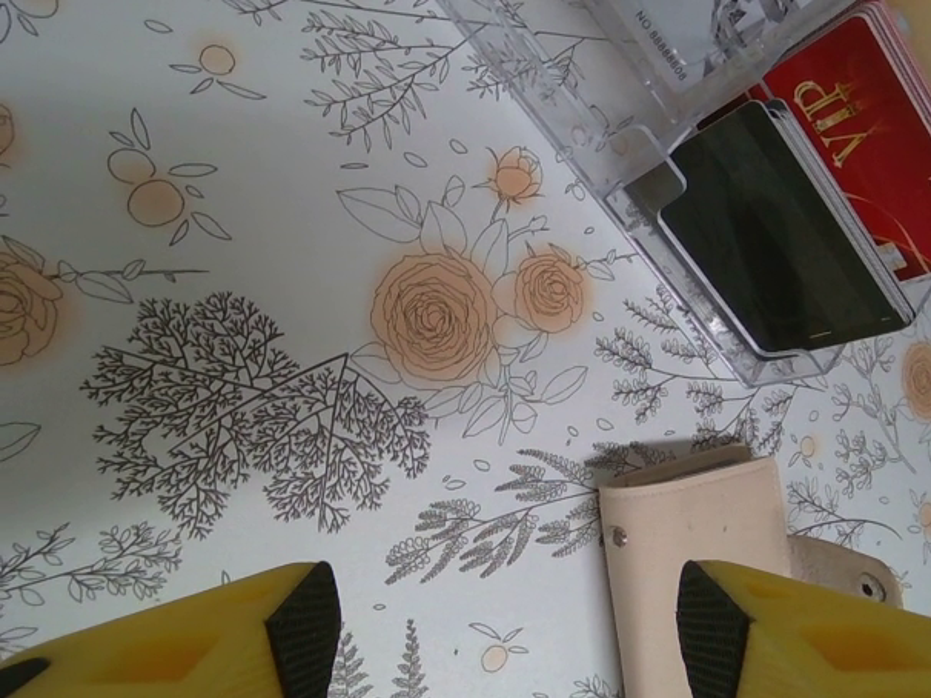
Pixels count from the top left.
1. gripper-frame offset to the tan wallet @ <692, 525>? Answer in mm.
The hand-frame displacement from the fingertips to the tan wallet @ <692, 525> is 62 mm right, 59 mm down and 84 mm forward.
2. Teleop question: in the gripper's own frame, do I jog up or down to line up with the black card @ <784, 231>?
In the tool frame, pointing straight at the black card @ <784, 231> requires the gripper to move up.
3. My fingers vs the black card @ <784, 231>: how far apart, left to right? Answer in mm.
To be in line with the black card @ <784, 231>, the fingertips should slide 91 mm right.
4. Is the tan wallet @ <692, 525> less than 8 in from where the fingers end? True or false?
True.
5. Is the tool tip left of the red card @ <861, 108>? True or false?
True.
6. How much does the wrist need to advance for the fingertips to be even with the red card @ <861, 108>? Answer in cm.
Projected onto the approach axis, the distance from the fingertips to the red card @ <861, 108> comes to 12.0 cm.
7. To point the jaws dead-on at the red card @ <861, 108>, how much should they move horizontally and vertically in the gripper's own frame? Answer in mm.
To center the red card @ <861, 108> on the tool axis, the gripper moves 104 mm right and 65 mm up.
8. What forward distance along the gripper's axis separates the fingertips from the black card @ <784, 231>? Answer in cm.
Along the tool axis, the black card @ <784, 231> sits beyond the tool tip by 12.4 cm.
